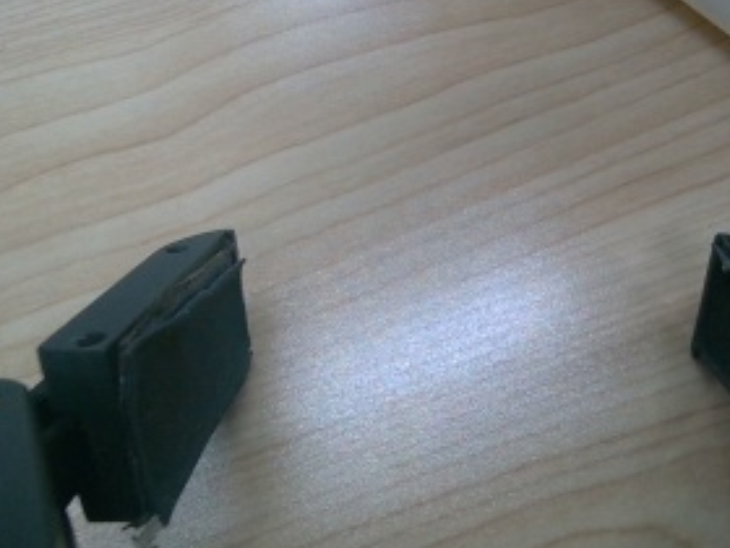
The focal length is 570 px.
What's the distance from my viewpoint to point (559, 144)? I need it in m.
around 0.118m

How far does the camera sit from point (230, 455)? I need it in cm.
around 9.6cm

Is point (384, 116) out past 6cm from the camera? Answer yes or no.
yes

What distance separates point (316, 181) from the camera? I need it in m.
around 0.118m

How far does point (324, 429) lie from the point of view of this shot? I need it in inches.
around 3.8in

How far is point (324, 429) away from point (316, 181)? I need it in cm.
around 5.0cm

